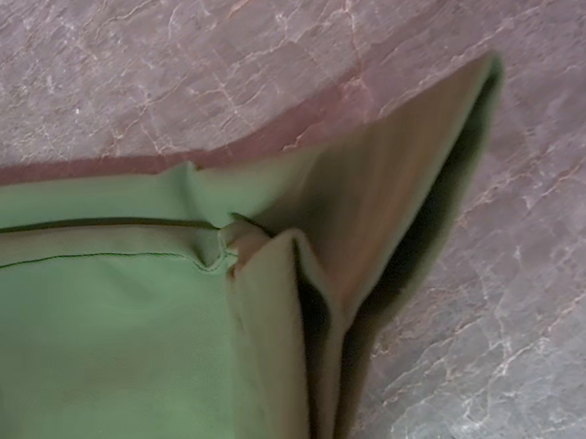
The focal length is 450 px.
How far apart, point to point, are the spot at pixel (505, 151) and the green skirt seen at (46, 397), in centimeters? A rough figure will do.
26
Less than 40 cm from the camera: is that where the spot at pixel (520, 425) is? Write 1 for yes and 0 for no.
1
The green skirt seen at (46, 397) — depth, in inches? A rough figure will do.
9
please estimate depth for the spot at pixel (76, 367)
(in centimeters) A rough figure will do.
23
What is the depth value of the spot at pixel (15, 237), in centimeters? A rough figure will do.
24
